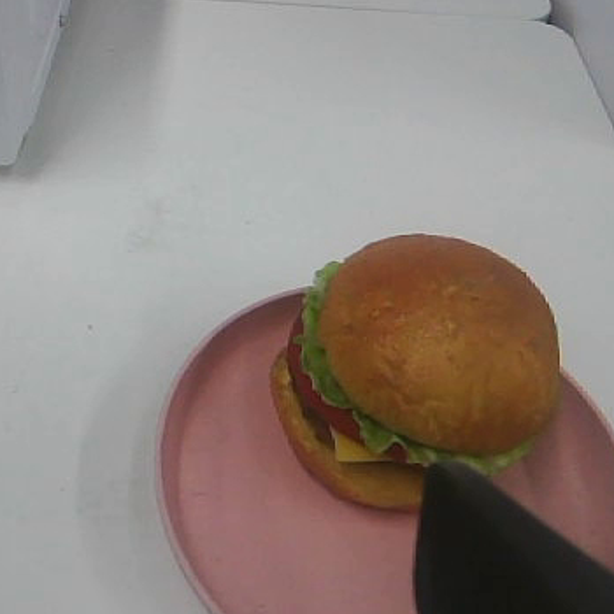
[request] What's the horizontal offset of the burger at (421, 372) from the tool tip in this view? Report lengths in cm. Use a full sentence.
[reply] In the left-right direction, the burger at (421, 372) is displaced from the claw by 10 cm to the right.
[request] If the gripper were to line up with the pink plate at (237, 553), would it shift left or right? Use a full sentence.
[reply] In the photo, the pink plate at (237, 553) is found to the right of the gripper.
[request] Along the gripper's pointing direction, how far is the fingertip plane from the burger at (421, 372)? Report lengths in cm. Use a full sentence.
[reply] The forward distance from the fingertips along the gripper's axis to the burger at (421, 372) is 20 cm.
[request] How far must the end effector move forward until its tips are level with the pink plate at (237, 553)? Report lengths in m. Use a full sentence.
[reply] The approach-axis offset between the TCP and the pink plate at (237, 553) is 0.20 m.
